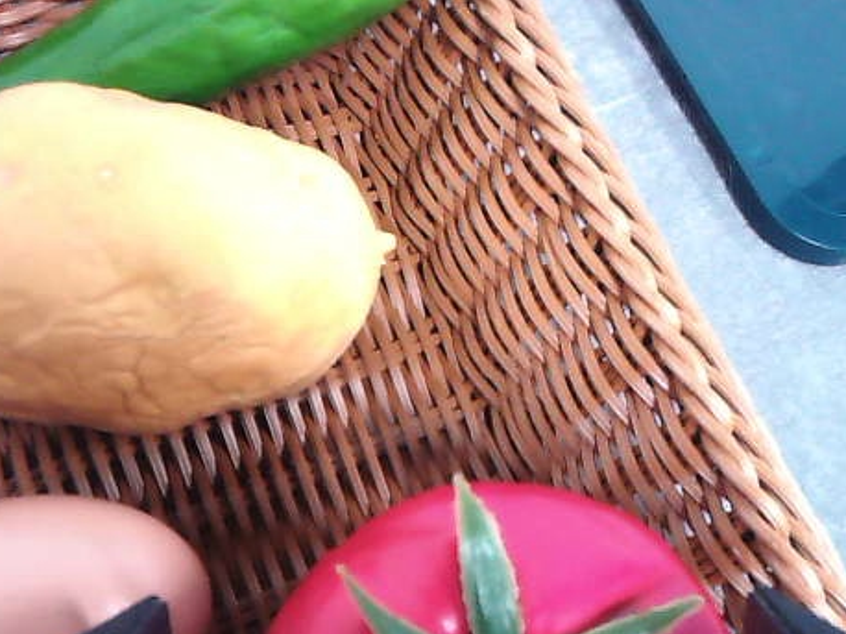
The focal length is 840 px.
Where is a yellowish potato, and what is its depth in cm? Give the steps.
Location: (115, 254)
Opposite edges: (94, 425), (141, 97)
Size in pixels = √((141 - 94)² + (425 - 97)²) = 331 px
Real size ≈ 6.2 cm
Distance = focal length · real size / size in pixels = 840 · 6.2 / 331 = 15.7 cm
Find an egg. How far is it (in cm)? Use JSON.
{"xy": [13, 588], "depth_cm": 14.3}
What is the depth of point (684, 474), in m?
0.16
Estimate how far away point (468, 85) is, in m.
0.19
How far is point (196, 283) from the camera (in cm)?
14.8
